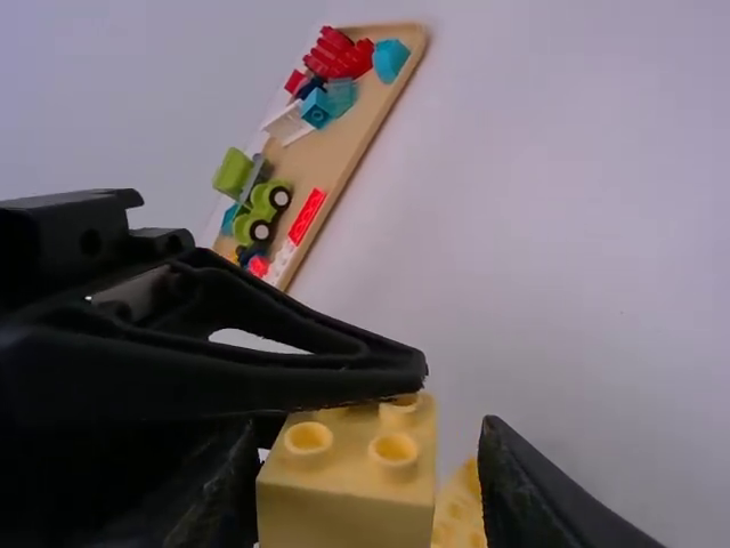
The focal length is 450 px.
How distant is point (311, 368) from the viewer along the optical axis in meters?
0.097

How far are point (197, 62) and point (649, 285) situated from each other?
0.726m

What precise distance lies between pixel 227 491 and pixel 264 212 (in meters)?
0.492

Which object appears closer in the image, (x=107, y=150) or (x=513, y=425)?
(x=513, y=425)

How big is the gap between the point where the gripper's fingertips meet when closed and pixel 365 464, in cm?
1.0

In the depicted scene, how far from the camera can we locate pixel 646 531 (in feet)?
0.617

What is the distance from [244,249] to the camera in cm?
54.3

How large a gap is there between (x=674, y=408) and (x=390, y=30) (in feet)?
1.617

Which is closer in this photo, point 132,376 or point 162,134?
point 132,376

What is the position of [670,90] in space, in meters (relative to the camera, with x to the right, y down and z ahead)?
(0.169, -0.105, 0.247)

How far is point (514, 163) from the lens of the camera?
313mm

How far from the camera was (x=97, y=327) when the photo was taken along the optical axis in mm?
93

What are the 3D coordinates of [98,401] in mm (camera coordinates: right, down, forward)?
(-51, 23, 84)

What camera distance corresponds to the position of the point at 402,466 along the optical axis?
0.081 metres

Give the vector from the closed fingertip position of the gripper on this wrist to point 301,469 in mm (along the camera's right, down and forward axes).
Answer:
(-13, 1, -12)

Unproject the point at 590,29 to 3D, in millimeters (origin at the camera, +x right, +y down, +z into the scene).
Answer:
(154, -172, 304)

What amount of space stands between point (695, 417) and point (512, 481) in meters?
0.159

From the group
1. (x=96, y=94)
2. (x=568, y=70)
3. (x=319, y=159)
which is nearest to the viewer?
(x=568, y=70)

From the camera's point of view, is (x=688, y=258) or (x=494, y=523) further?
(x=688, y=258)

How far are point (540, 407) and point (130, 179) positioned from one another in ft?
2.390

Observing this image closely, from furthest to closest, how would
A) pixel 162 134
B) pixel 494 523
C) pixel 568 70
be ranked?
pixel 162 134, pixel 568 70, pixel 494 523

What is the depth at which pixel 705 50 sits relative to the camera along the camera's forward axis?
240 mm

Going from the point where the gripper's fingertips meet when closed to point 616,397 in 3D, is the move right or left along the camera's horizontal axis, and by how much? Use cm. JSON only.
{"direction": "right", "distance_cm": 12.0}

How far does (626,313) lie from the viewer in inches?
8.82

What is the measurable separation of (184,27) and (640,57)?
2.161 feet

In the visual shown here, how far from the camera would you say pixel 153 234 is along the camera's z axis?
0.414 ft

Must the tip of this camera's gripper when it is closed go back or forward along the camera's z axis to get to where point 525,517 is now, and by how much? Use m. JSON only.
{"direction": "back", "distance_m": 0.020}
